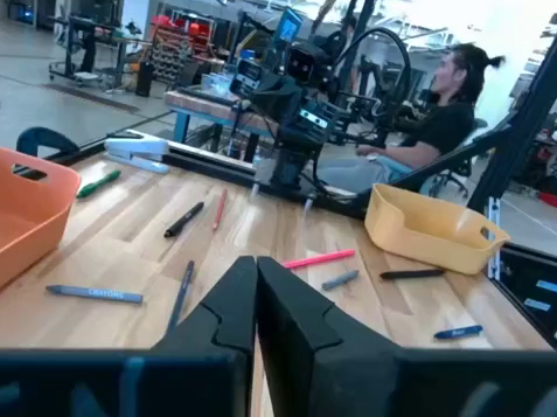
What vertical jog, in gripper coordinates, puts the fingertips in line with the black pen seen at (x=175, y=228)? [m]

down 0.142

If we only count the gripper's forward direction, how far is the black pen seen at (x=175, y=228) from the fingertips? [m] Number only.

0.376

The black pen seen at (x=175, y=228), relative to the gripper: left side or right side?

left

